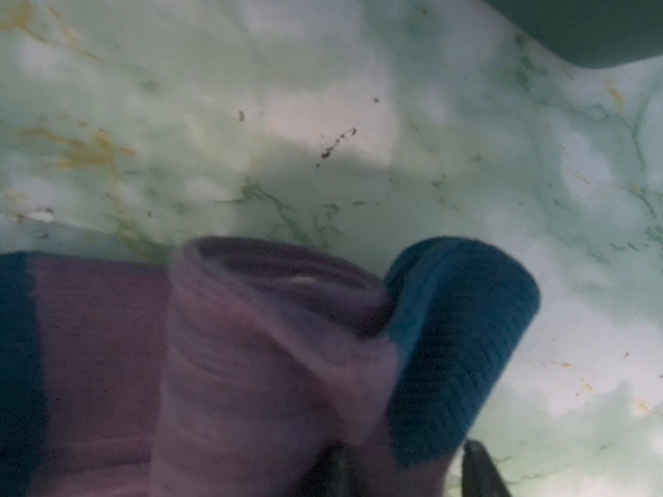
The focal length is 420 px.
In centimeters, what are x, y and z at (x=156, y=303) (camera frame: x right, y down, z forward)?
(-4.0, 1.2, 11.0)

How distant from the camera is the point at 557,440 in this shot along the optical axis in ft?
0.448

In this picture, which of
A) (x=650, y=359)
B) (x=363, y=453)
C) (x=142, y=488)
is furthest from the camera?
(x=650, y=359)

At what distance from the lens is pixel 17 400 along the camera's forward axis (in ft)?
0.350

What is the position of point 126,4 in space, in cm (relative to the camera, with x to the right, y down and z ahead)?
(-4.9, -5.6, 11.0)

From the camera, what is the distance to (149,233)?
0.390 ft

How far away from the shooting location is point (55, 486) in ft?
0.361

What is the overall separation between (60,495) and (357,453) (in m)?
0.070

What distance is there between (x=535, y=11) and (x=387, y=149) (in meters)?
0.052

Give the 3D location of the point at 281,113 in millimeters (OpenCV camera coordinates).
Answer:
(-12, -34, 116)

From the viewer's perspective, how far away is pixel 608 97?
120mm

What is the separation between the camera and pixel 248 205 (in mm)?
119

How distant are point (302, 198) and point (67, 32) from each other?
0.066m

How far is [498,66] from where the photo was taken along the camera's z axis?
11.7cm

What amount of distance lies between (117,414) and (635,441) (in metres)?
0.163

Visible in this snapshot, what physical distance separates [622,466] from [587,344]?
4.7 centimetres

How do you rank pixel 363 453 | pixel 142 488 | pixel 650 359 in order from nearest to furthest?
pixel 363 453
pixel 142 488
pixel 650 359

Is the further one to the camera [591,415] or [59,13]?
[591,415]

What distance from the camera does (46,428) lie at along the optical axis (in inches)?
4.28

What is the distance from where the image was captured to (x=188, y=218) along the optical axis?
0.390ft

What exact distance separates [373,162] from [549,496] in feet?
0.401

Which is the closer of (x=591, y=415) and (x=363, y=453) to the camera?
(x=363, y=453)
